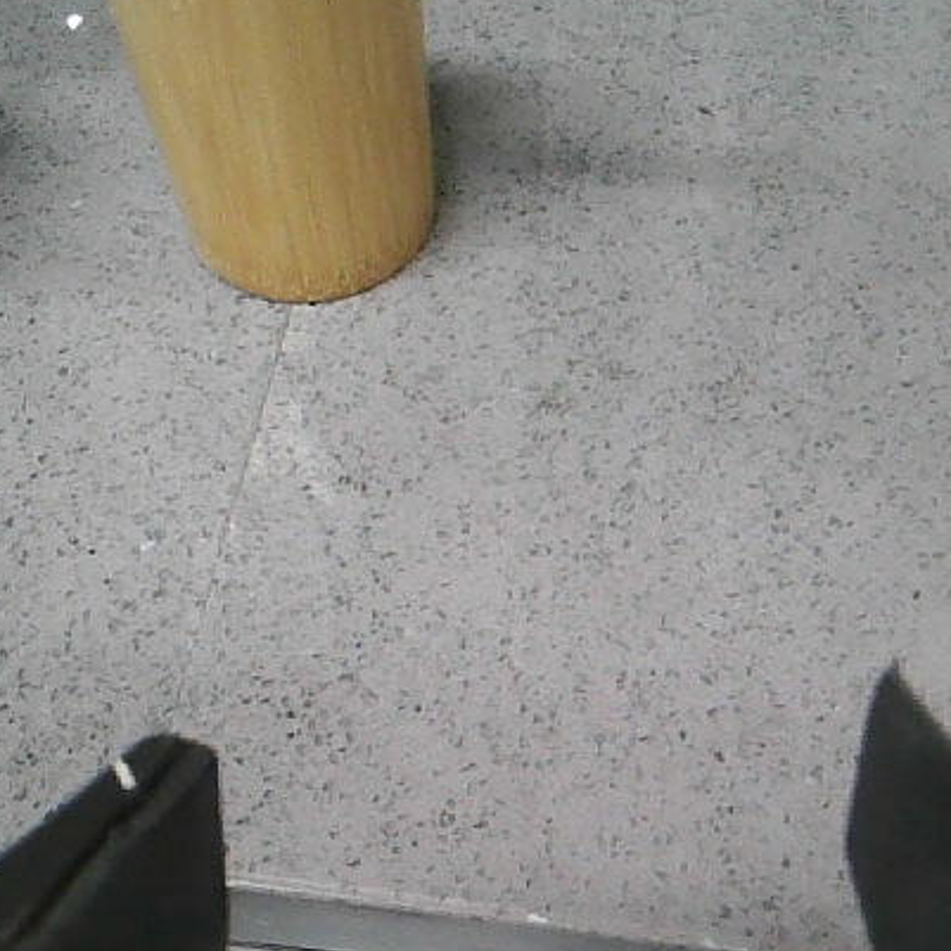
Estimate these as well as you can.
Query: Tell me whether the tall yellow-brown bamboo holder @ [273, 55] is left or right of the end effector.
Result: left
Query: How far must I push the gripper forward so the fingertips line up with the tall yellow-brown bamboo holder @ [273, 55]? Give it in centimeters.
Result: roughly 20cm
